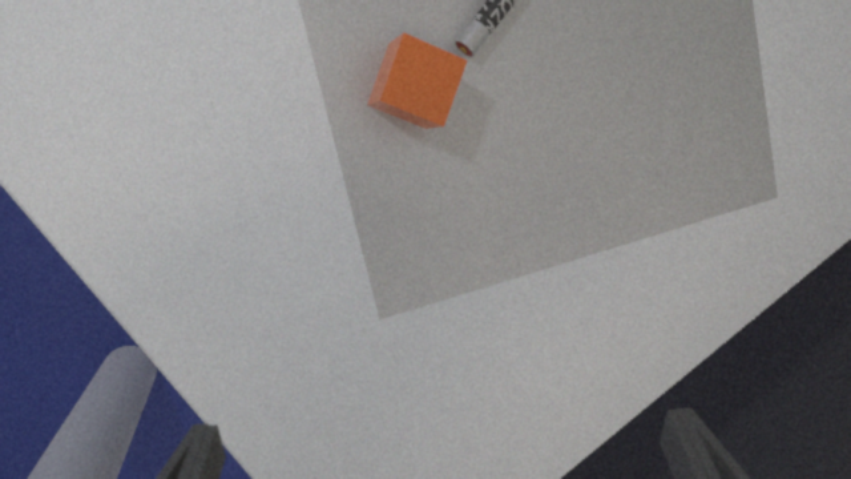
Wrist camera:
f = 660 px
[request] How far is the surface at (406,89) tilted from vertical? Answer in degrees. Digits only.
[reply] 90
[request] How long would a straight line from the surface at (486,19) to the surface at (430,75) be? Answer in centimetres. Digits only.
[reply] 6.0
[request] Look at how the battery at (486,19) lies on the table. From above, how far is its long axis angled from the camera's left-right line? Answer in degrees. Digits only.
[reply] 51
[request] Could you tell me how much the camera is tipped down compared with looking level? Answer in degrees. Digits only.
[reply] 73
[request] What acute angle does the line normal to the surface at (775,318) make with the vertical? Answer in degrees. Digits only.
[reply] 90
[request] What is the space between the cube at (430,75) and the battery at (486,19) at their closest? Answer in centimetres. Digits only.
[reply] 1.2
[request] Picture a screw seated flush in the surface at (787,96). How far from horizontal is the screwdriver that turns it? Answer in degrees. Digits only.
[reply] 90
